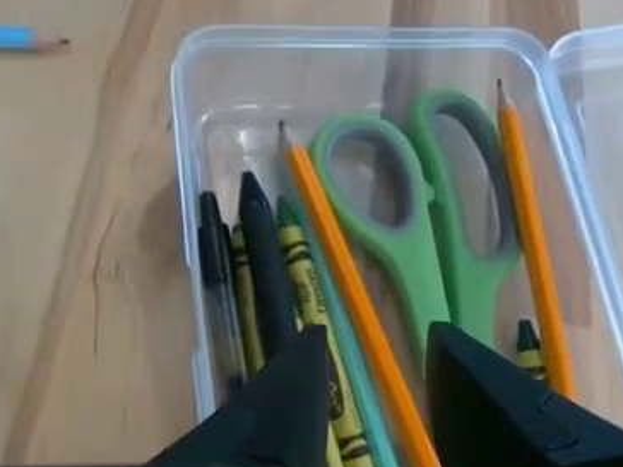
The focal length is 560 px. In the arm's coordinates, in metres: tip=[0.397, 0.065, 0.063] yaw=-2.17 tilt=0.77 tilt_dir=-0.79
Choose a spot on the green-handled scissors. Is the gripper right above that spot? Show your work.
Green-handled scissors: at (445, 277)
Spot straight below the gripper: (314, 398)
Offset right in the picture: about 0.043 m
Offset up in the picture: about 0.039 m
Picture right, in the arm's axes = (cos(yaw), sin(yaw)) = (cos(-2.17), sin(-2.17)) = (-0.564, -0.826)
Picture up, in the arm's axes = (-sin(yaw), cos(yaw)) = (0.826, -0.564)
Move = offset right * picture right + offset up * picture up = 0.043 * (-0.564, -0.826) + 0.039 * (0.826, -0.564) = (0.008, -0.058) m
Goal = tip + move = (0.397, 0.065) + (0.008, -0.058) = (0.405, 0.007) m
Distance to move = sqrt(0.008^2 + (-0.058)^2) = 0.059 m
Lined up (within 0.02 m)? 0.059 >= 0.02, so no
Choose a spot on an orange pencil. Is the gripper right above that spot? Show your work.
Orange pencil: at (339, 260)
Spot straight below the gripper: (314, 398)
Offset right in the picture: about 0.005 m
Offset up in the picture: about 0.040 m
Picture right, in the arm's axes = (cos(yaw), sin(yaw)) = (cos(-2.17), sin(-2.17)) = (-0.564, -0.826)
Picture up, in the arm's axes = (-sin(yaw), cos(yaw)) = (0.826, -0.564)
Move = offset right * picture right + offset up * picture up = 0.005 * (-0.564, -0.826) + 0.040 * (0.826, -0.564) = (0.030, -0.027) m
Goal = tip + move = (0.397, 0.065) + (0.030, -0.027) = (0.427, 0.038) m
Distance to move = sqrt(0.030^2 + (-0.027)^2) = 0.040 m
Lined up (within 0.02 m)? 0.040 >= 0.02, so no
